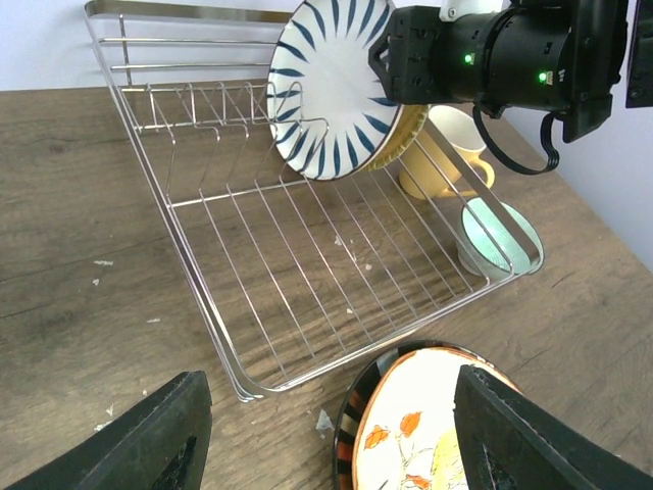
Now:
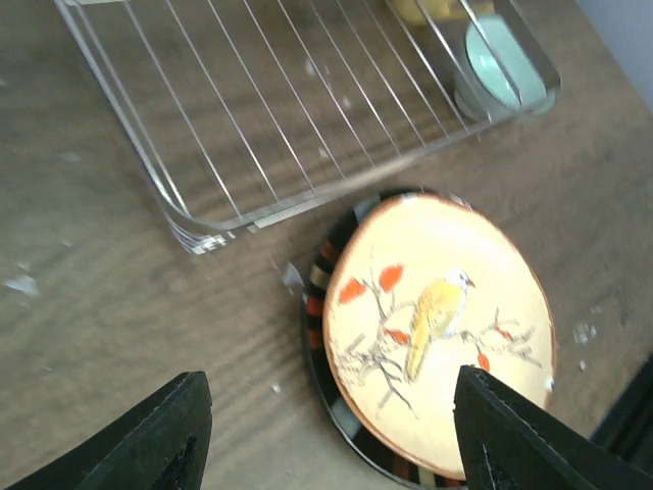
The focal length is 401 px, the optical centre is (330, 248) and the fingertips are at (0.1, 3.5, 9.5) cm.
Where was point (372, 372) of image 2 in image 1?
out of view
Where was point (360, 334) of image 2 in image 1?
[385, 479]
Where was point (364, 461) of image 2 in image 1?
out of view
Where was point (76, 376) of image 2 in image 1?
out of view
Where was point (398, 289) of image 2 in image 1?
[417, 435]
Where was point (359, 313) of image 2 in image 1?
[383, 459]
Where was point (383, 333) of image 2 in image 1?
[405, 478]
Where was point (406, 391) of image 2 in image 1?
out of view
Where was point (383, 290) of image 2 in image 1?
[404, 436]
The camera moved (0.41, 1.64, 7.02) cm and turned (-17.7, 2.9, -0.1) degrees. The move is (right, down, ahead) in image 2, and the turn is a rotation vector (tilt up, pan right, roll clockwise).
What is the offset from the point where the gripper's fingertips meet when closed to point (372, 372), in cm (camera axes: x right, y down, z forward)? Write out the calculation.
Match in image 1: out of view, so can't triangulate
Depth ~ 26.9 cm
Right of the camera = (x - centre x) * depth / focal length = (372 - 330) * 26.9 / 401 = 2.8 cm
Down from the camera = (y - centre y) * depth / focal length = (372 - 248) * 26.9 / 401 = 8.3 cm
Offset = (right, down, depth) - fingertips = (2.8, 8.3, 26.9) - (0.1, 3.5, 9.5) = (2.7, 4.8, 17.4) cm
Is that point where the fingertips would close? no
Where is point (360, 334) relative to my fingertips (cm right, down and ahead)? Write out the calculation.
Match in image 1: (385, 479)
Lens distortion: small
With the camera's turn undone = (385, 479) rotated by (17.7, -2.9, 0.1) degrees = (359, 334)
Shift in x = 359 - 360 = -1 px, too small to triangulate
Depth ~ 27.4 cm
Right of the camera = (x - centre x) * depth / focal length = (360 - 330) * 27.4 / 401 = 2.0 cm
Down from the camera = (y - centre y) * depth / focal length = (334 - 248) * 27.4 / 401 = 5.9 cm
Offset = (right, down, depth) - fingertips = (2.0, 5.9, 27.4) - (0.1, 3.5, 9.5) = (1.9, 2.4, 17.9) cm
Is that point where the fingertips would close? no
